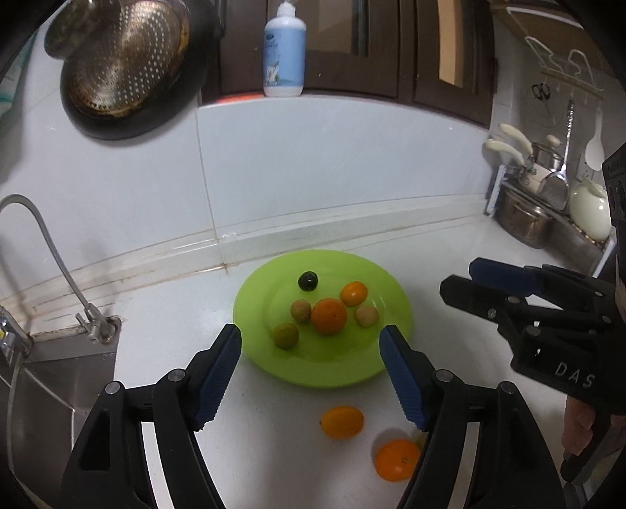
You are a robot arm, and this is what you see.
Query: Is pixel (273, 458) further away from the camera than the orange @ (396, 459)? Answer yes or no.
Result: Yes
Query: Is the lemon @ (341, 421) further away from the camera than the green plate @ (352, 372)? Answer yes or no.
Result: No
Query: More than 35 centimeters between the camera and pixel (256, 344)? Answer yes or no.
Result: No
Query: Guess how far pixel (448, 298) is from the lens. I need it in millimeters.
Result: About 122 millimeters
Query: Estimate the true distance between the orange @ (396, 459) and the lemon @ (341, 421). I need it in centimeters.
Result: About 5.9 centimeters
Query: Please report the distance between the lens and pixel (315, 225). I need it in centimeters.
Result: About 39.2 centimeters
